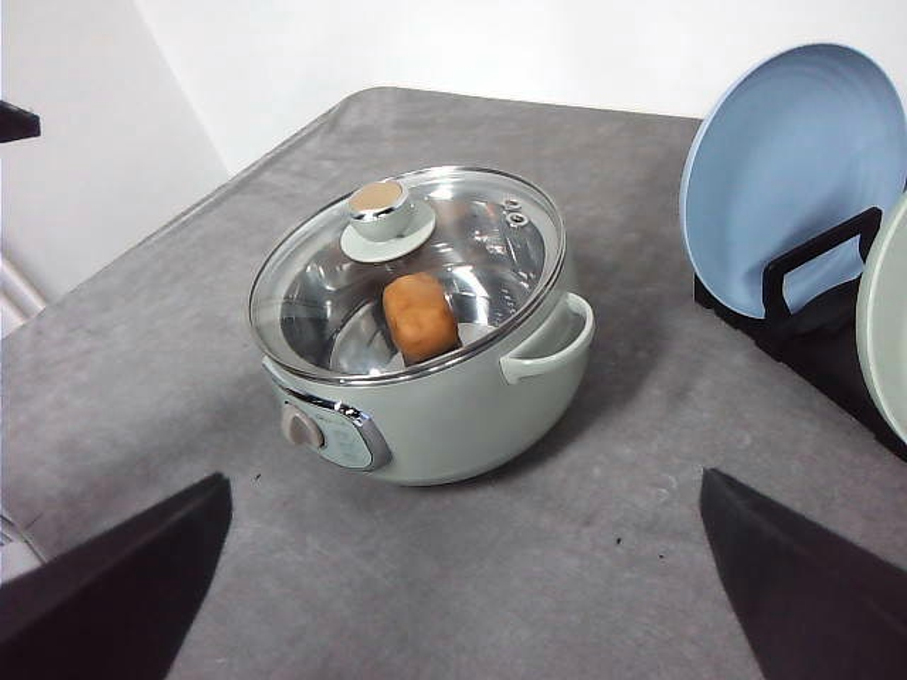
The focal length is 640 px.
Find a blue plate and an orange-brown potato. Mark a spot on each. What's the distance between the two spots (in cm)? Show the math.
Blue plate: pixel (801, 148), depth ≈ 48.7 cm
Orange-brown potato: pixel (417, 310), depth ≈ 49.3 cm
Offset across the image ≈ 31.6 cm
Depth offset = 49.3 − 48.7 = 0.6 cm
Straight-line distance = √(offset across the image² + depth offset²) = √(31.6² + 0.6²) = 31.6 cm
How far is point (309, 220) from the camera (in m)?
0.54
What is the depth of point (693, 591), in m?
0.39
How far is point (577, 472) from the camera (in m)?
0.47
